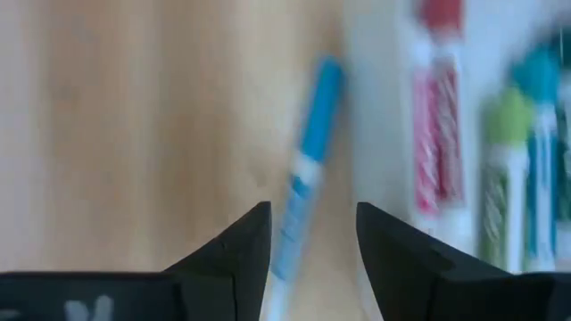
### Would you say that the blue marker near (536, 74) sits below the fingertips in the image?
No.

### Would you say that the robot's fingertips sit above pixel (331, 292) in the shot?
Yes.

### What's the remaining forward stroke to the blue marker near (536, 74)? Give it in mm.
The blue marker near (536, 74) lies ahead of the gripper tips, along the gripper axis, by 28mm.

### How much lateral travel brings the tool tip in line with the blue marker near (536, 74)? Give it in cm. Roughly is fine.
Measured sideways from the fingers, the position of the blue marker near (536, 74) is 9cm right.

